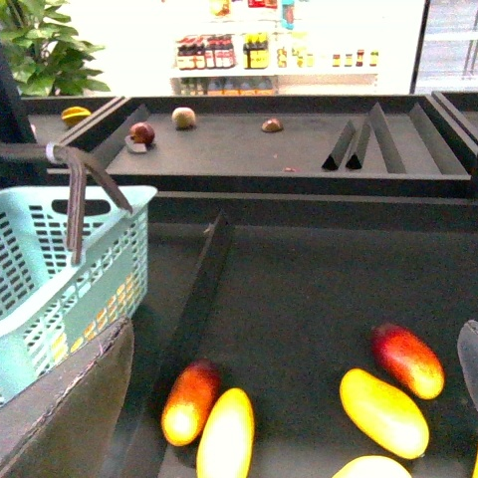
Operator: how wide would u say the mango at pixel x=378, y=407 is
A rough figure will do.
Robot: Approximately 3 inches.
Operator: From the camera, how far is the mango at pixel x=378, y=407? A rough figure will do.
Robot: Approximately 18 inches.
